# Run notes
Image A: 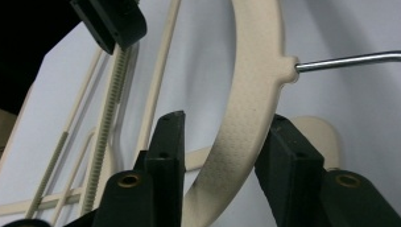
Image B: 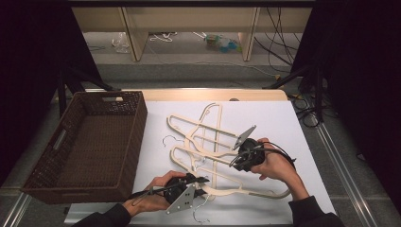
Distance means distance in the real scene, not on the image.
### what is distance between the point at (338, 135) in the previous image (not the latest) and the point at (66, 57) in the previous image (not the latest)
The vector from the point at (338, 135) in the previous image (not the latest) to the point at (66, 57) in the previous image (not the latest) has a length of 44.2 cm.

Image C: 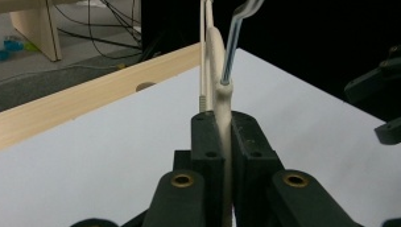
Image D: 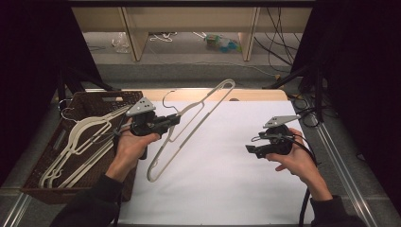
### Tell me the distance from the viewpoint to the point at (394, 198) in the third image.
Relative to the camera, the point at (394, 198) in the third image sits at a depth of 37.3 cm.

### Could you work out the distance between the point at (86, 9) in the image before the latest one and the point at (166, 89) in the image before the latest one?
The segment joining the point at (86, 9) in the image before the latest one and the point at (166, 89) in the image before the latest one has a length of 210.6 cm.

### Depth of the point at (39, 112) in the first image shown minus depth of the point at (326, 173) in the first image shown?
Subtracting the depth of the point at (326, 173) in the first image shown from that of the point at (39, 112) in the first image shown gives 34.3 cm.

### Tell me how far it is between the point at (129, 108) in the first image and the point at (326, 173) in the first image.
Straight-line distance, the point at (129, 108) in the first image to the point at (326, 173) in the first image: 20.8 cm.

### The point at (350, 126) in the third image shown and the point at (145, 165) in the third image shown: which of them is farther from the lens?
Of the two, the point at (350, 126) in the third image shown and the point at (145, 165) in the third image shown, the farther is the point at (350, 126) in the third image shown.

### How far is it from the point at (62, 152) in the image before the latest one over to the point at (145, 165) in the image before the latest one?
The real-world distance between the point at (62, 152) in the image before the latest one and the point at (145, 165) in the image before the latest one is approximately 10.4 cm.

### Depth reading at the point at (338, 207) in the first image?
The distance between the camera and the point at (338, 207) in the first image comes out to 6.1 cm.

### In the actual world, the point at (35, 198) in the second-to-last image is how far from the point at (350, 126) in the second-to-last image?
The segment joining the point at (35, 198) in the second-to-last image and the point at (350, 126) in the second-to-last image has a length of 46.8 cm.

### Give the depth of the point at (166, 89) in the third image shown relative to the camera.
The depth at the point at (166, 89) in the third image shown is 48.7 cm.

